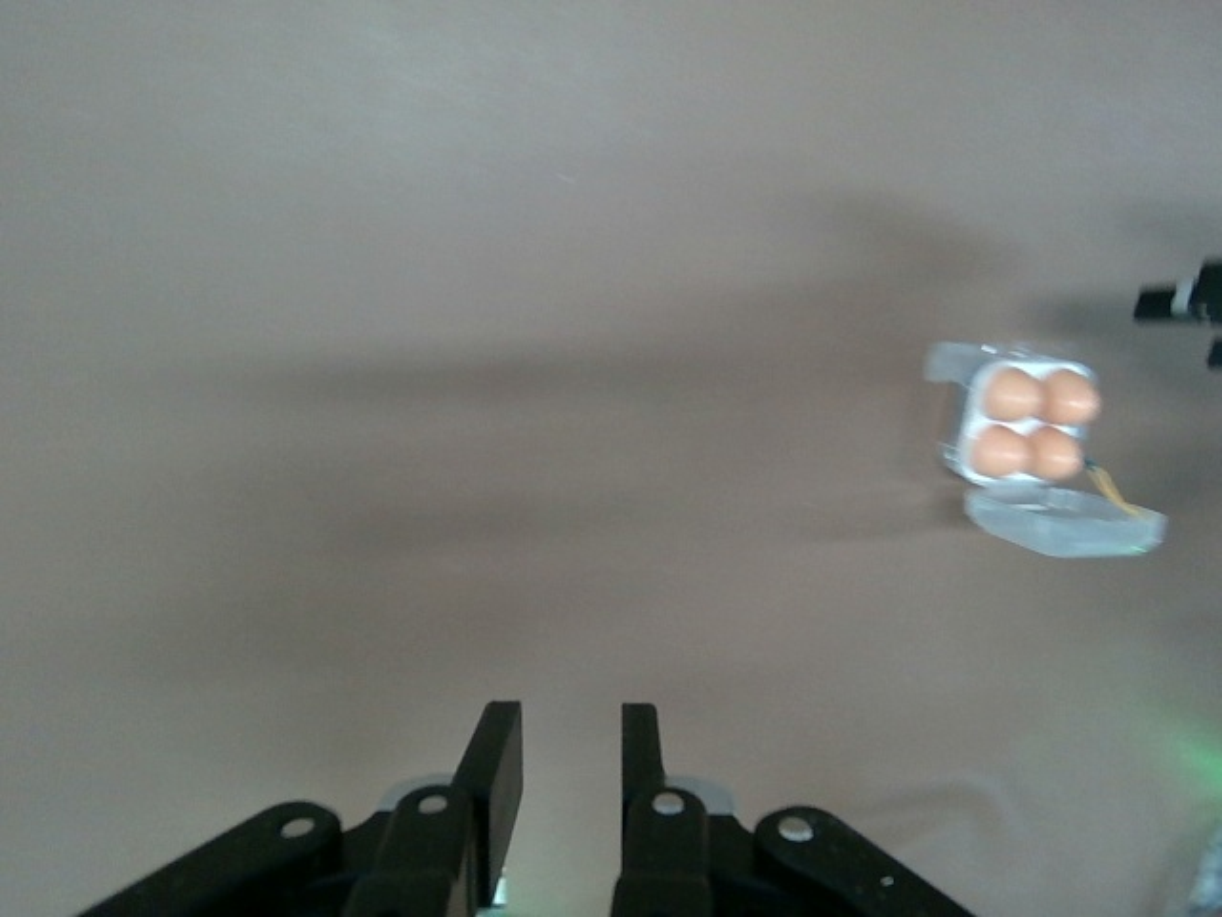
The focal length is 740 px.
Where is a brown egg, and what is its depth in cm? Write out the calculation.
Pixel: (1072, 400)
Edges: (1044, 395), (1099, 399)
Size in the image = sqrt((1099 - 1044)^2 + (399 - 395)^2) = 55 px
Actual size ≈ 3.9 cm
Distance from the camera = focal length * actual size / size in the image = 740 * 3.9 / 55 = 52.5 cm
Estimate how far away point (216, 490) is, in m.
0.494
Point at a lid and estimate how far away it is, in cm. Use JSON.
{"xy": [1051, 520], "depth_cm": 49.1}
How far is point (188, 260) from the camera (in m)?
0.447
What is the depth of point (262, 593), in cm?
52.4
